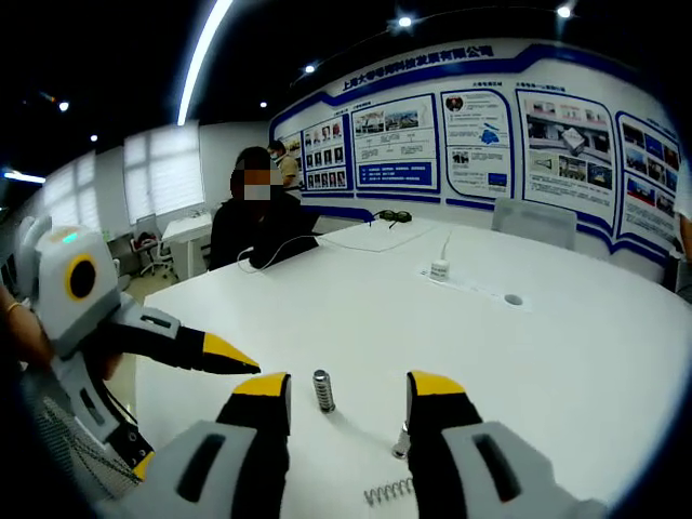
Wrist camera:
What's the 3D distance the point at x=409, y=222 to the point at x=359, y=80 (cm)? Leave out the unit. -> 244.7
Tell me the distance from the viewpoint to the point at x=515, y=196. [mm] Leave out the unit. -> 1534
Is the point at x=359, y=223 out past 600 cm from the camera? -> nope
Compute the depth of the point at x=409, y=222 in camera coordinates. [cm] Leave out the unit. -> 102.7
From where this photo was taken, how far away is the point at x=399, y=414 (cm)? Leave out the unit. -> 19.2
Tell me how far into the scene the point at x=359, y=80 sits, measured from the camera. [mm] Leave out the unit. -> 2164
